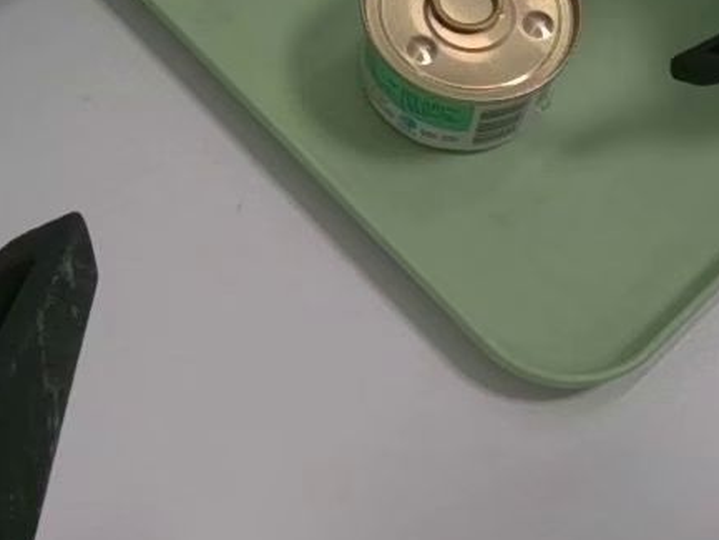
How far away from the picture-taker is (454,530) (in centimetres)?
29.8

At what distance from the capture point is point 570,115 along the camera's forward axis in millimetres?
346

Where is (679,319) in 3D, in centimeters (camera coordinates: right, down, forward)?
(9.5, 1.5, 31.2)

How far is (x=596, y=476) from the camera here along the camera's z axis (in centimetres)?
30.5

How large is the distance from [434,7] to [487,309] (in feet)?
0.298

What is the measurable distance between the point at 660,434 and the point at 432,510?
0.071m

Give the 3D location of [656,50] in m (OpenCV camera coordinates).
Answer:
(0.100, -0.073, 0.356)

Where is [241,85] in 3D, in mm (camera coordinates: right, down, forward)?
(-36, -57, 336)

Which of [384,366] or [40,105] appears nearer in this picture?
[384,366]

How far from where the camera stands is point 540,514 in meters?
0.300

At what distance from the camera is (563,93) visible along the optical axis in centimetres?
34.9

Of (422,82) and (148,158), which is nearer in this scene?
(422,82)

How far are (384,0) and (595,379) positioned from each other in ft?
0.417

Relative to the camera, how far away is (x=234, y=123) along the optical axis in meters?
0.344

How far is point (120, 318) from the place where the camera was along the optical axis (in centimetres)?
31.8

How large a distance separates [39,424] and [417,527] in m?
0.204

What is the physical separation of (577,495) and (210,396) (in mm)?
109

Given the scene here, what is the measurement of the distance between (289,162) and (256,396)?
76mm

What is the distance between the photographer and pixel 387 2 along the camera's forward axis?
0.318 m

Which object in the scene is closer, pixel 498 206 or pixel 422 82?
pixel 422 82

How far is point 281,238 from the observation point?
1.081ft
